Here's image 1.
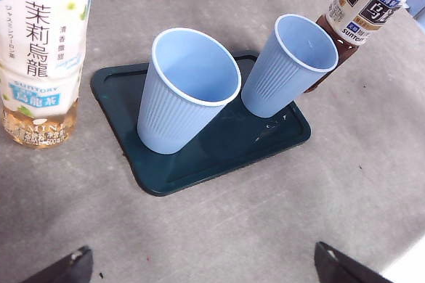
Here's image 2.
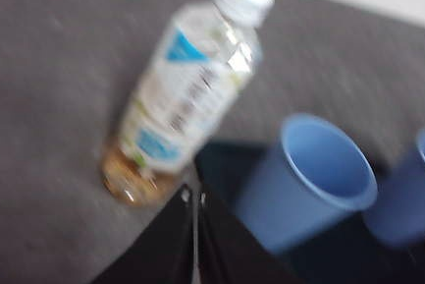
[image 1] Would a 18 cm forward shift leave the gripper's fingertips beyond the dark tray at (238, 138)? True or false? False.
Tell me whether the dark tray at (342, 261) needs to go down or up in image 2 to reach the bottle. up
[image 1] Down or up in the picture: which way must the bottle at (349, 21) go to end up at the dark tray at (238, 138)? down
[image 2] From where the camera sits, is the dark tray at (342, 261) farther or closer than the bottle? farther
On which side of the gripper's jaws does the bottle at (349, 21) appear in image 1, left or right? right
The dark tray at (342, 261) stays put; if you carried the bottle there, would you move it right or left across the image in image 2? right
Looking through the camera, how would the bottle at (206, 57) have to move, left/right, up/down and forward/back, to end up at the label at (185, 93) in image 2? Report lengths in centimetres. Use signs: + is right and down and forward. (-1.4, 2.2, 1.6)
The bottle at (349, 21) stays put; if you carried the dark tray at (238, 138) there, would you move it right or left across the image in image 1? right
